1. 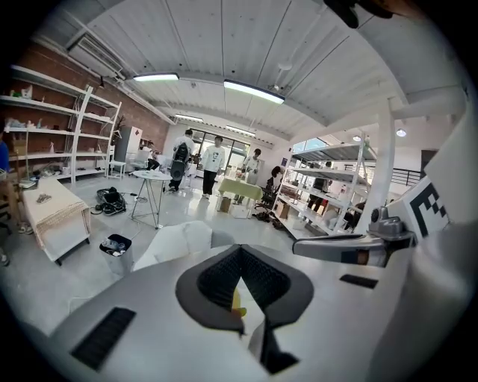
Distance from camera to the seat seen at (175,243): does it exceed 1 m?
no

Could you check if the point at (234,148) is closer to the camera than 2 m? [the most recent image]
no

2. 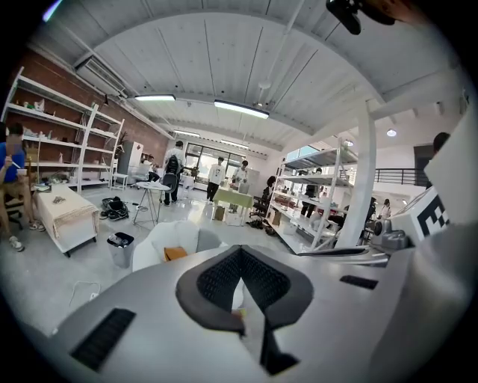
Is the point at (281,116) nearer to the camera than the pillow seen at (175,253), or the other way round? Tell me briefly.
The pillow seen at (175,253), by the look of it.

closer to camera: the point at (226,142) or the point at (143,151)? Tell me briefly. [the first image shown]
I'd say the point at (143,151).

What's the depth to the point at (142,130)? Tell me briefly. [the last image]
3.43 m, roughly.

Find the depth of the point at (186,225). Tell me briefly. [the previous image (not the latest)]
Around 0.68 m.

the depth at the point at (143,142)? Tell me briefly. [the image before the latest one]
3.56 m.

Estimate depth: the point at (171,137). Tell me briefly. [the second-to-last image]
Roughly 4.74 m.

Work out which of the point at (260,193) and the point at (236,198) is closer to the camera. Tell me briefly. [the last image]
The point at (236,198) sits closer.

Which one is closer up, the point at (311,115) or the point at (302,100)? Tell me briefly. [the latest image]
The point at (302,100) is closest.

